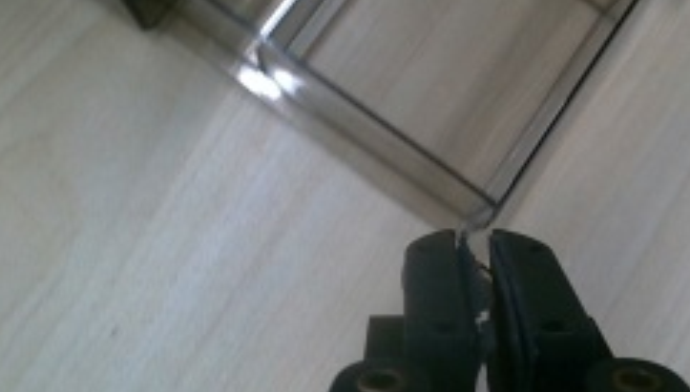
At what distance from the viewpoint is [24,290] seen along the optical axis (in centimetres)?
15.7

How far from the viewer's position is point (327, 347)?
156 mm

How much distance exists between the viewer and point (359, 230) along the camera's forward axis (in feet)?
0.53

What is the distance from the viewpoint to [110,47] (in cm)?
16.7

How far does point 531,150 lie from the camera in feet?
0.54

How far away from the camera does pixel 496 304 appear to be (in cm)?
8.8

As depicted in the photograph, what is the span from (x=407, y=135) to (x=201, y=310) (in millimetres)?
69

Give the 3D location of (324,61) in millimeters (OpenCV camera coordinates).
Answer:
(-5, -35, 168)

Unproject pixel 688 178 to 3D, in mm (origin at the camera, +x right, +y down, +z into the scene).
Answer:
(97, -5, 165)

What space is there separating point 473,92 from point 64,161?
0.10 metres

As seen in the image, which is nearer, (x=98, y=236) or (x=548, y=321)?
(x=548, y=321)

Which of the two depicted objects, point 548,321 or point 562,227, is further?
point 562,227

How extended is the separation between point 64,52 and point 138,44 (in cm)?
1.8

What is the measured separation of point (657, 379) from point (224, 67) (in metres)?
0.13

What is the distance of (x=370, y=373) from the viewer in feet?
0.23

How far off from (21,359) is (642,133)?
0.17 meters

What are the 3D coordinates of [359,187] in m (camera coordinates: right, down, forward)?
(0.004, -0.002, 0.163)

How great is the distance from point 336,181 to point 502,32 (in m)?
0.06

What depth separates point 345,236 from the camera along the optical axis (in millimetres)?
161

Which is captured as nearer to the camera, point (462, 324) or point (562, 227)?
point (462, 324)

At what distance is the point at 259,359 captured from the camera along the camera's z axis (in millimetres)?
156
